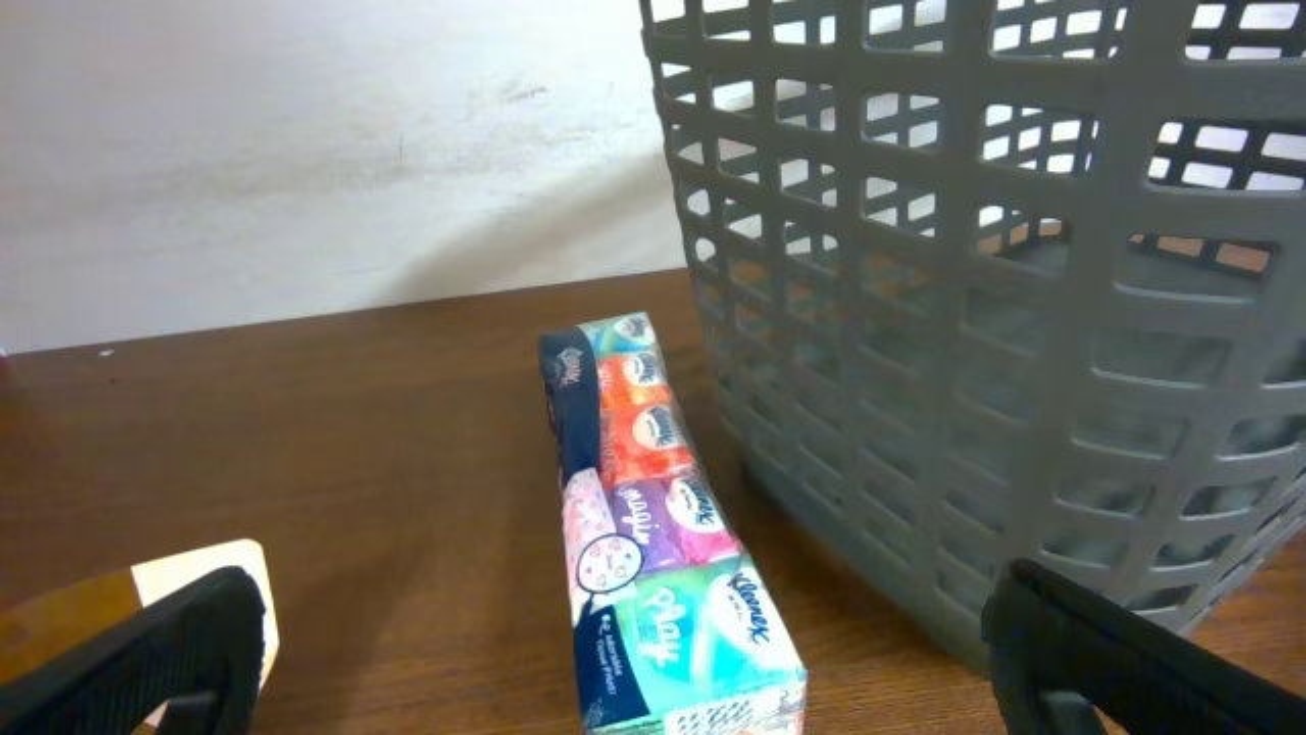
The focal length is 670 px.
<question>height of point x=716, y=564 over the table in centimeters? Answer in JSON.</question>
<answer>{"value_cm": 5.9}</answer>
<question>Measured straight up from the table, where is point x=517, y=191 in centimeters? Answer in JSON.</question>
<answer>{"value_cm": 9.0}</answer>
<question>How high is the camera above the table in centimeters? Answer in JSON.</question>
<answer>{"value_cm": 25.1}</answer>
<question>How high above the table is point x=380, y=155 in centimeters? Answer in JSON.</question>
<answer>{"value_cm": 13.4}</answer>
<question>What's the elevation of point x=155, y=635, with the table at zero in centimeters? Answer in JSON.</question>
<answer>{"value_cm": 19.2}</answer>
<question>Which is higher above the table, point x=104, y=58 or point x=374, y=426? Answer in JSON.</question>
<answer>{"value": "point x=104, y=58"}</answer>
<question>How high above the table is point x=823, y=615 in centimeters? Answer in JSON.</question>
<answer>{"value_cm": 0.0}</answer>
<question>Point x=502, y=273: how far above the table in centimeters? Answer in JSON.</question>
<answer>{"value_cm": 1.7}</answer>
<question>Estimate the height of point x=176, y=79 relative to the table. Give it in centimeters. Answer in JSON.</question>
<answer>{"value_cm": 20.9}</answer>
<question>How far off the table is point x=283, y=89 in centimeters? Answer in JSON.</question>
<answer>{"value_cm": 19.3}</answer>
